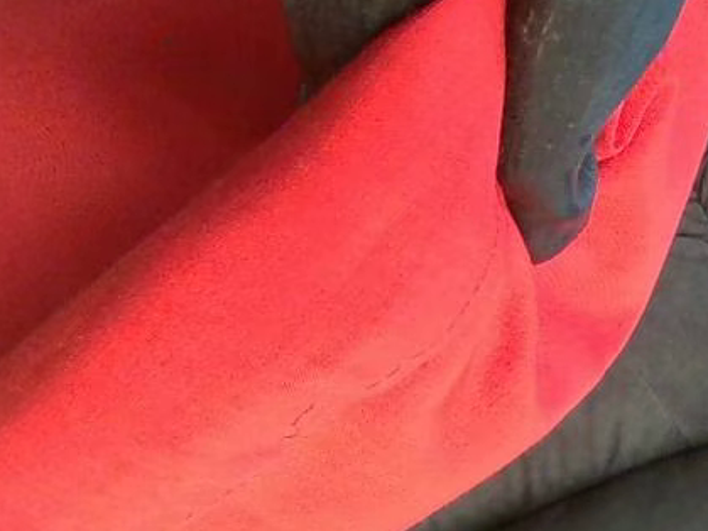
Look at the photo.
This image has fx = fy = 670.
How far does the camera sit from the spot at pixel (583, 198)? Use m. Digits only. 0.082
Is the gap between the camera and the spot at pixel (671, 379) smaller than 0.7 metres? Yes
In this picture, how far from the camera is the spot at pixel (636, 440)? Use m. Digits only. 0.550
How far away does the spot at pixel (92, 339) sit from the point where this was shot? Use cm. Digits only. 6.5
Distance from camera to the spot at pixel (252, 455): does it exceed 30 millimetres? Yes
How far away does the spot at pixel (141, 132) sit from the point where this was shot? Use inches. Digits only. 3.6
